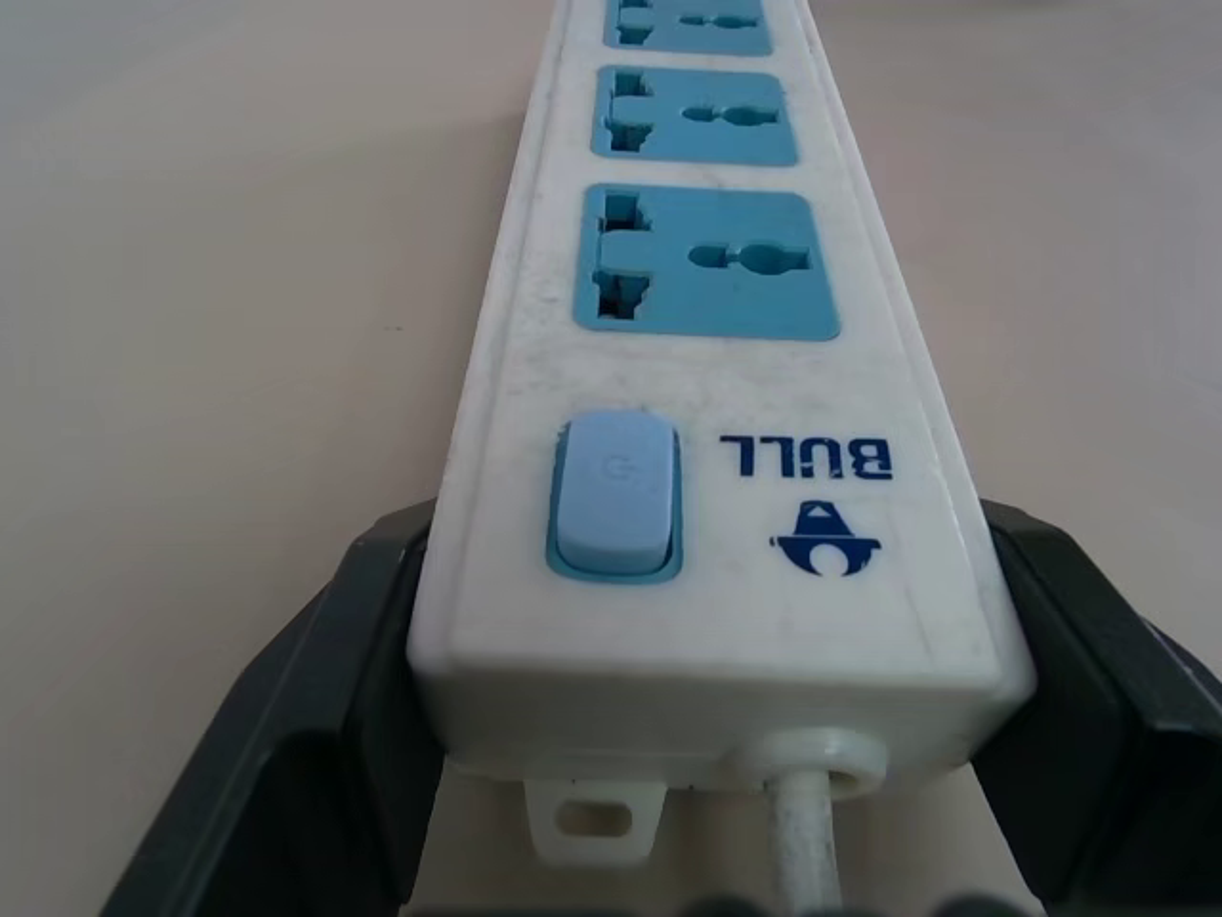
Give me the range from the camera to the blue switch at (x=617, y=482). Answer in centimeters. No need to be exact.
7 centimeters.
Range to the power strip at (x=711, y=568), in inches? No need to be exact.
I'd say 3 inches.
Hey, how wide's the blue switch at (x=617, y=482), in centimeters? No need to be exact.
1 centimeter or so.
